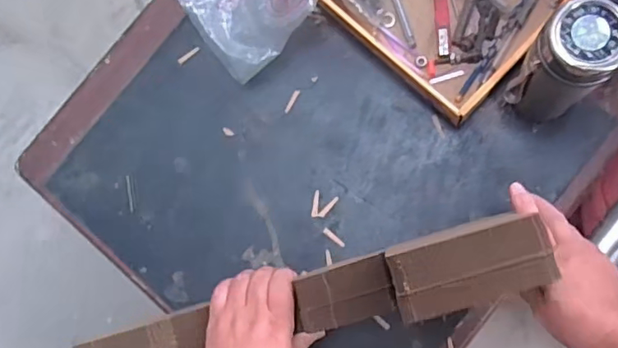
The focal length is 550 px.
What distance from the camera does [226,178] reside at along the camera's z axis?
0.686 m

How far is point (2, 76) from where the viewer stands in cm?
131.2

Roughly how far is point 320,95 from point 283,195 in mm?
130

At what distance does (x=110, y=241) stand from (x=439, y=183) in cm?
41.9

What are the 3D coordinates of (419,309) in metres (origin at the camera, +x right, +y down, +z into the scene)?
(0.077, 0.093, 0.379)

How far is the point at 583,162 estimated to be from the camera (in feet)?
1.967

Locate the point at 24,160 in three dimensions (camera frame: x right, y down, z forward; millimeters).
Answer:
(-383, -20, 770)

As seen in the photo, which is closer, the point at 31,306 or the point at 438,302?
the point at 438,302

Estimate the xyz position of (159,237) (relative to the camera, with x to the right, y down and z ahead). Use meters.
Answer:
(-0.184, 0.078, 0.697)

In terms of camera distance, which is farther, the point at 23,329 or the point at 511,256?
the point at 23,329

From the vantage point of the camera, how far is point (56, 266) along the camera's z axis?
122.1cm

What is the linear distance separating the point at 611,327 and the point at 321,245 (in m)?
0.328

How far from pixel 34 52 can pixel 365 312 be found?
1164mm

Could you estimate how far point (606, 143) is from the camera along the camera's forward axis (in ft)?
1.962

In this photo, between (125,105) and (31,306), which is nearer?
(125,105)

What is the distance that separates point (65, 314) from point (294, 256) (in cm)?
75.4

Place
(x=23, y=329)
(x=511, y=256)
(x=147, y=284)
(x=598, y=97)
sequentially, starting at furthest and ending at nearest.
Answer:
(x=23, y=329) → (x=147, y=284) → (x=598, y=97) → (x=511, y=256)

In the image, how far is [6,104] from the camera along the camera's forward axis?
1302mm

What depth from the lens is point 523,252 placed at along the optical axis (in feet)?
1.236

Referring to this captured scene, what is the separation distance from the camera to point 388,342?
624 millimetres

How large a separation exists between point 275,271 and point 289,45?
31.2 cm

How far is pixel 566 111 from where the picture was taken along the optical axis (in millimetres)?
607

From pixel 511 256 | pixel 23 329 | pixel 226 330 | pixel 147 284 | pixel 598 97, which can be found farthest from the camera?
pixel 23 329
